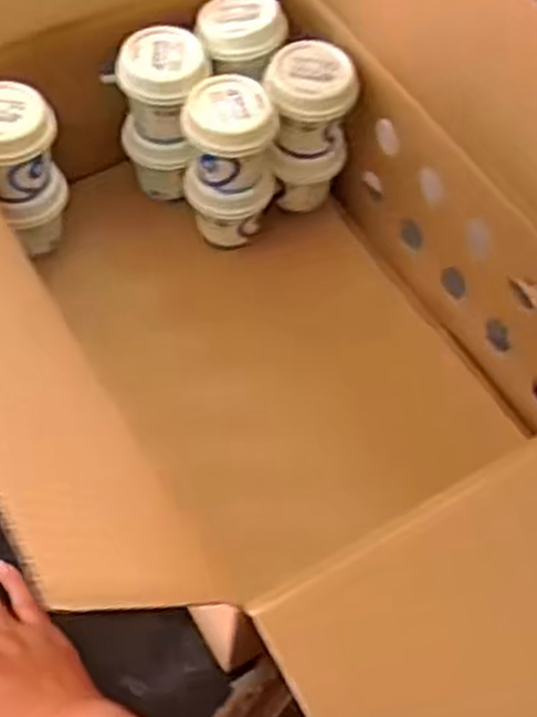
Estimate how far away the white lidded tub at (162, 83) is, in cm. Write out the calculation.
Edges: (162, 25), (162, 143)
True size ≈ 9.4 cm
Size in the image = 143 − 25 = 118 px
Focal length ≈ 850 px
Depth = focal length × true size ÷ size in the image = 850 × 9.4 ÷ 118 = 67.7 cm
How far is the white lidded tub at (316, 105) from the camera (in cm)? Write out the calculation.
Edges: (309, 39), (309, 157)
True size ≈ 9.3 cm
Size in the image = 157 − 39 = 118 px
Depth = focal length × true size ÷ size in the image = 850 × 9.3 ÷ 118 = 67.0 cm
